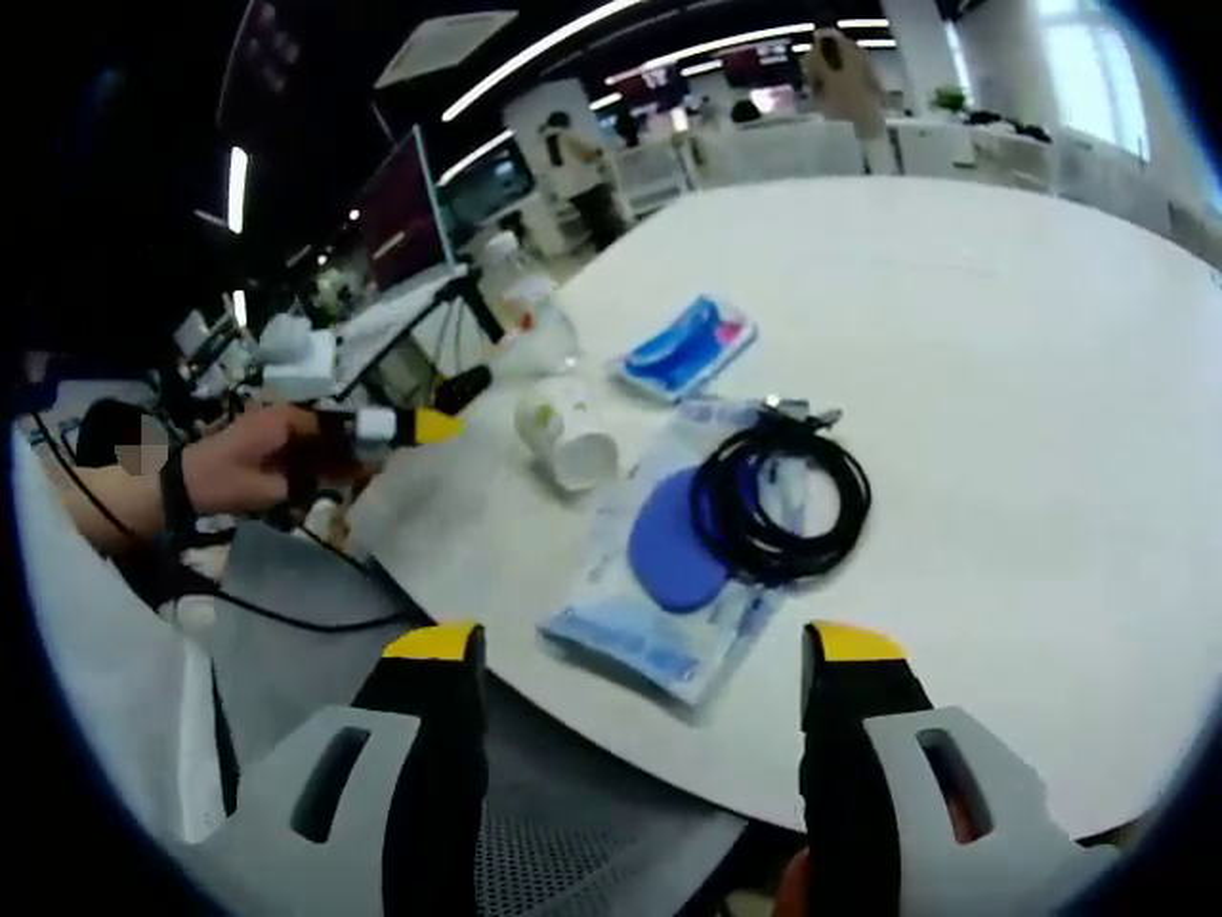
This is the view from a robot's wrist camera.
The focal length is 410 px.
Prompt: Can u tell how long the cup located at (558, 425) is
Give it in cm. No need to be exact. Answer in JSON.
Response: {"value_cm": 10}

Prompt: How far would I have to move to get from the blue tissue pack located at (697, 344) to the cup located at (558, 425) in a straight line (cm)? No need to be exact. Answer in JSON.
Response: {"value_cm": 17}

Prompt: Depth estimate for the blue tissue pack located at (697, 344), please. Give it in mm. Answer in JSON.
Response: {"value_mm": 384}

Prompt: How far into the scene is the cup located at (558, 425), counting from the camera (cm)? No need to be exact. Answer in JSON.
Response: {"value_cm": 30}

